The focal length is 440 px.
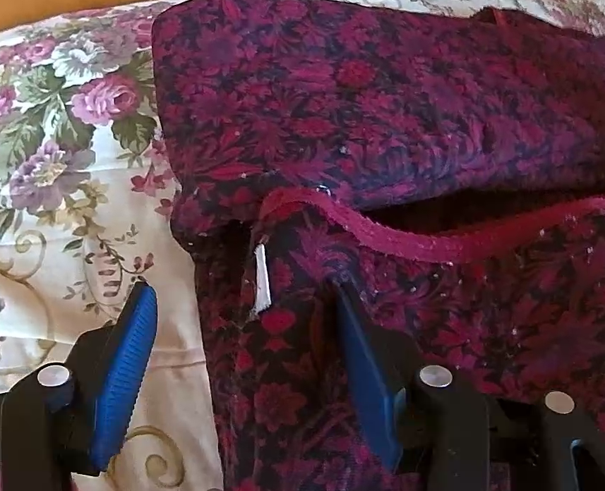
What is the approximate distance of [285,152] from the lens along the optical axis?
0.545 feet

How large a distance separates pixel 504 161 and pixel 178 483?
0.198m

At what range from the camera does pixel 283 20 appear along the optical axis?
8.89 inches

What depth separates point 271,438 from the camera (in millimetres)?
98

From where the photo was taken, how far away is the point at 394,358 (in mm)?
89

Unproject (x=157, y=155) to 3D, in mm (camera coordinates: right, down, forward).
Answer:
(-88, -54, 249)

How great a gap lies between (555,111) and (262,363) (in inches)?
8.10

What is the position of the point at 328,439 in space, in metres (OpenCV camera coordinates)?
(0.007, 0.047, 0.099)

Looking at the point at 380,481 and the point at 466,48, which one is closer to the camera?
the point at 380,481

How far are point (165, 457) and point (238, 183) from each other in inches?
4.45

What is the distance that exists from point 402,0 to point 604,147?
262 mm

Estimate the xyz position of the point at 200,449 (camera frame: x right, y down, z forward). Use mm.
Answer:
(-38, 83, 157)

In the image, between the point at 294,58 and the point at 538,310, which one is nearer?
the point at 538,310

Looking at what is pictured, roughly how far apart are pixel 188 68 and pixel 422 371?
19.5 cm

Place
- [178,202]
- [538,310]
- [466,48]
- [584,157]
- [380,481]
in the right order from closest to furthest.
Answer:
[380,481] < [538,310] < [178,202] < [584,157] < [466,48]

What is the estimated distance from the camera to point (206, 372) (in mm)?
178

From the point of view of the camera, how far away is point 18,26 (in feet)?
1.253

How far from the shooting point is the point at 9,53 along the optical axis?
11.55 inches

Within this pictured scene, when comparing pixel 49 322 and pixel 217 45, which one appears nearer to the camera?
pixel 49 322

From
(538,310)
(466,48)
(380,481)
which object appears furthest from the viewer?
(466,48)

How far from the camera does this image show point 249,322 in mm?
115

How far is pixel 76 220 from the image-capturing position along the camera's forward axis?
0.713ft

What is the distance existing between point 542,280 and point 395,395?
104 millimetres
